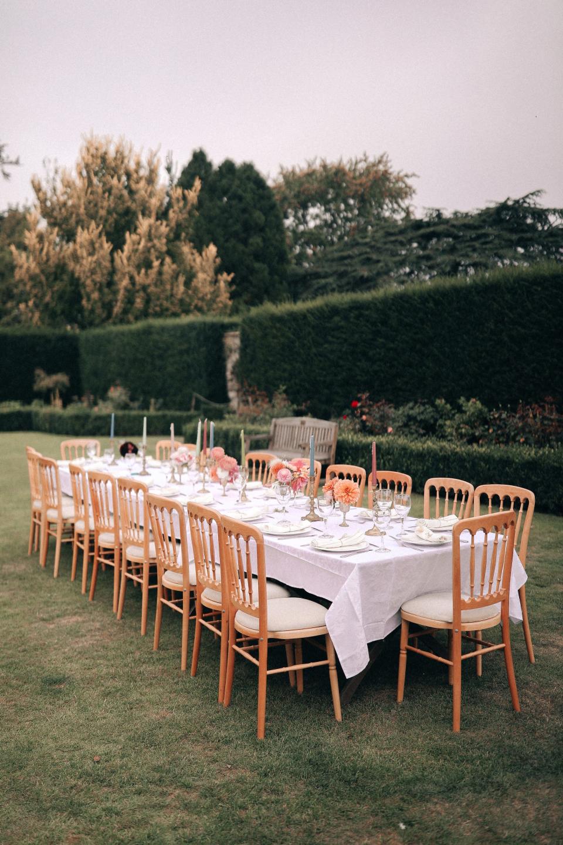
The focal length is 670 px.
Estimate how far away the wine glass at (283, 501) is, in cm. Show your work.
Edges: (278, 481), (284, 526)
Real size: about 29.1 cm
Apparent size = sqrt((284 - 278)^2 + (526 - 481)^2) = 45 px
Depth = focal length * real size / apparent size = 670 * 29.1 / 45 = 433.3 cm
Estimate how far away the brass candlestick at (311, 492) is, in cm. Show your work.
Edges: (309, 475), (315, 522)
Real size: about 31.0 cm
Apparent size = sqrt((315 - 309)^2 + (522 - 475)^2) = 47 px
Depth = focal length * real size / apparent size = 670 * 31.0 / 47 = 441.9 cm
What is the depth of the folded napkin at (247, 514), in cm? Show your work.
Edges: (225, 510), (265, 517)
Real size: about 27.3 cm
Apparent size = sqrt((265 - 225)^2 + (517 - 510)^2) = 41 px
Depth = focal length * real size / apparent size = 670 * 27.3 / 41 = 446.1 cm
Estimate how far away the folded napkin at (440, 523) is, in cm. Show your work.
Edges: (418, 524), (458, 520)
Real size: about 24.7 cm
Apparent size = sqrt((458 - 418)^2 + (524 - 520)^2) = 40 px
Depth = focal length * real size / apparent size = 670 * 24.7 / 40 = 413.7 cm
